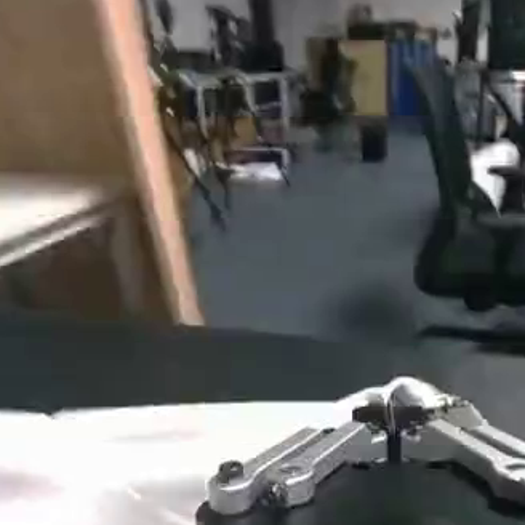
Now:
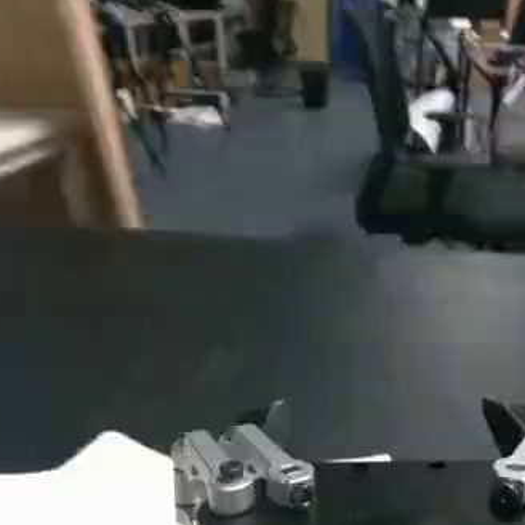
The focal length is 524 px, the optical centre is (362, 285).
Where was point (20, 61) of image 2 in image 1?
[81, 129]
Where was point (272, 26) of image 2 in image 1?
[333, 85]
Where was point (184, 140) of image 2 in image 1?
[246, 196]
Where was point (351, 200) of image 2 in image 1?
[410, 258]
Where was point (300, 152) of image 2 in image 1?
[358, 207]
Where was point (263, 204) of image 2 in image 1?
[320, 259]
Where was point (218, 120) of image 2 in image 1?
[279, 176]
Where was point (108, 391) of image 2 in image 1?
out of view
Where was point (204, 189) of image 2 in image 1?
[262, 245]
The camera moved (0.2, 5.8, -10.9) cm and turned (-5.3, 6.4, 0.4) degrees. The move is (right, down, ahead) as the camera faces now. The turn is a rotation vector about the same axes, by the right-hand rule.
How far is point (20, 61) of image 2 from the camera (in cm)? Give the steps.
In image 1: (81, 129)
Lens distortion: too large to triangulate
Depth: about 131.7 cm
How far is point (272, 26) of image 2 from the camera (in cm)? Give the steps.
In image 1: (333, 85)
Lens distortion: small
With the camera's turn undone = (333, 85) rotated by (5.3, -6.4, -0.4) degrees = (270, 25)
Parallax in x = 270 - 272 = -2 px, too small to triangulate
Depth: about 663.1 cm
